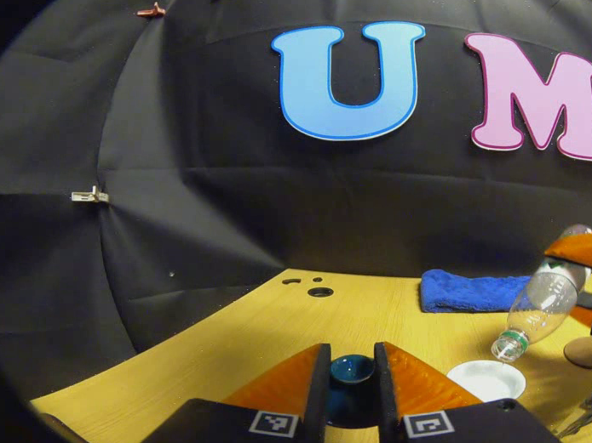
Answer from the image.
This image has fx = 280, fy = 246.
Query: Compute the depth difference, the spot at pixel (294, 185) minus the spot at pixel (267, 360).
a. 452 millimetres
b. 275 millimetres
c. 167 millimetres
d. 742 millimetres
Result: b
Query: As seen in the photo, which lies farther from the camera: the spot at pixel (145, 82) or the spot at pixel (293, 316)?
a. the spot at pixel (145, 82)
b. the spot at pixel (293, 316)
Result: a
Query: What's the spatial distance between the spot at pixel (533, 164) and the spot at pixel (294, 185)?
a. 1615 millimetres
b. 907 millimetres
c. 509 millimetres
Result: c
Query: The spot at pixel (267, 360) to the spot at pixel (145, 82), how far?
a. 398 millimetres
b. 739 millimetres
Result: b
